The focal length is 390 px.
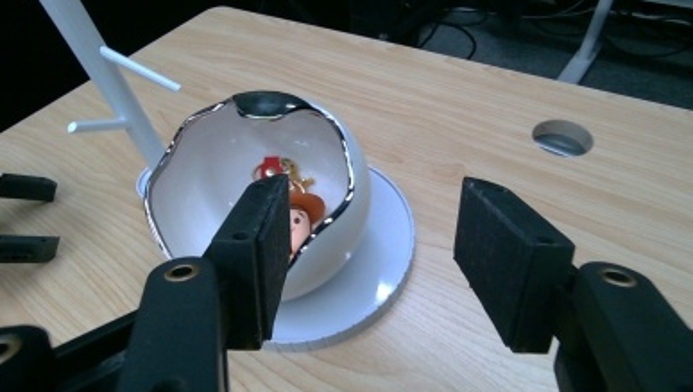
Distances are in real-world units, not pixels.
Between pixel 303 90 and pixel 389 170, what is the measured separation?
6.36 inches

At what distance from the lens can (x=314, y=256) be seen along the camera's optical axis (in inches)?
7.99

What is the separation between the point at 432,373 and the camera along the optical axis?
23.2 cm

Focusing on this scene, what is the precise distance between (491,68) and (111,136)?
16.70 inches

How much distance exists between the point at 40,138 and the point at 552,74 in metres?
1.601

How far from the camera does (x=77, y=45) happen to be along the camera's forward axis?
24.3 centimetres

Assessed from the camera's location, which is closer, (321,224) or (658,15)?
(321,224)

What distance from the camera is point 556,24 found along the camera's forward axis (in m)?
1.709

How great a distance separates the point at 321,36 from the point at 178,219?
0.356 meters

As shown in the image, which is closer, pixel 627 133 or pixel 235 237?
pixel 235 237

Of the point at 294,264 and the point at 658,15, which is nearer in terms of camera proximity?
the point at 294,264

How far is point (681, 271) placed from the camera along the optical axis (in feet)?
0.845

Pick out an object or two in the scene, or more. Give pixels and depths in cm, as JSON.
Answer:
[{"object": "white egg-shaped bowl", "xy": [208, 174], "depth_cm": 28.2}, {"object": "white post", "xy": [99, 63], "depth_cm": 25.5}]

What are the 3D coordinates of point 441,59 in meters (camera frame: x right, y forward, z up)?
(0.110, 0.449, 0.157)

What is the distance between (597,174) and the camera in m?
0.316

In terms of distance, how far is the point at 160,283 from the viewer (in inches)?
2.61

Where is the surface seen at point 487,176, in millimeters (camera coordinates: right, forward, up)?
(119, 328, 17)

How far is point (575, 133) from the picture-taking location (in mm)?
361
